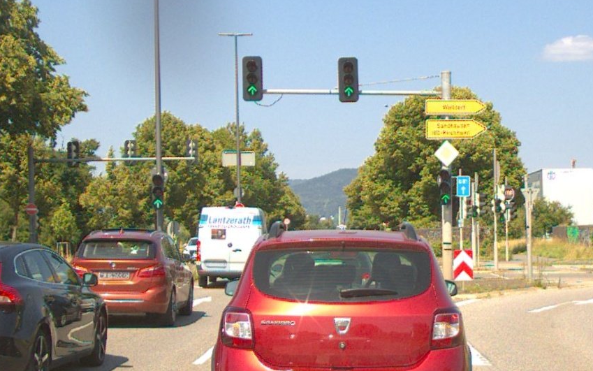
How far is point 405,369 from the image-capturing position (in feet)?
23.1

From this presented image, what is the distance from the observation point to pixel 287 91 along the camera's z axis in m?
37.6

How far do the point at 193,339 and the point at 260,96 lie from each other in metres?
21.2

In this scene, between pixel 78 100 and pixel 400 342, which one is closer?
pixel 400 342

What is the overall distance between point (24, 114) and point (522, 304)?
1545 inches

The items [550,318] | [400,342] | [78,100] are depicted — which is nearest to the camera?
[400,342]

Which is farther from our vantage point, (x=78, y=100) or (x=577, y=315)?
(x=78, y=100)

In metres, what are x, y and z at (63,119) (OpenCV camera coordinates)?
(-11.61, -3.14, 57.63)

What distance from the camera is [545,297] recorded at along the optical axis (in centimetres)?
2744

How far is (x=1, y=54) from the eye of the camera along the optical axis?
2184 inches

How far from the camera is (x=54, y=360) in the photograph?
11449mm

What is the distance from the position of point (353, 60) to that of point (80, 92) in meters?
24.6

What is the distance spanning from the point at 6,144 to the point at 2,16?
1643 centimetres

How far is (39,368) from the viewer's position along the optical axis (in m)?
10.7

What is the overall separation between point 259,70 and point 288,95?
3.98ft

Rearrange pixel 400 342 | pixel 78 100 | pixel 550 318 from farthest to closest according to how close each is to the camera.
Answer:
pixel 78 100, pixel 550 318, pixel 400 342

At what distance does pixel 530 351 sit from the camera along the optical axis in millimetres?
14973

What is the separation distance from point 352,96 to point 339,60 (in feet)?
4.01

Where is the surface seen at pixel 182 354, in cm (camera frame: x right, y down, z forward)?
(-148, 210, 1470)

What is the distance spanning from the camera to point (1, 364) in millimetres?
10074

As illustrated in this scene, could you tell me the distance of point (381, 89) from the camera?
123ft

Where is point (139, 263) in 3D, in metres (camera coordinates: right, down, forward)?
(-2.55, 1.21, 18.52)

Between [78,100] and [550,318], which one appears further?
[78,100]
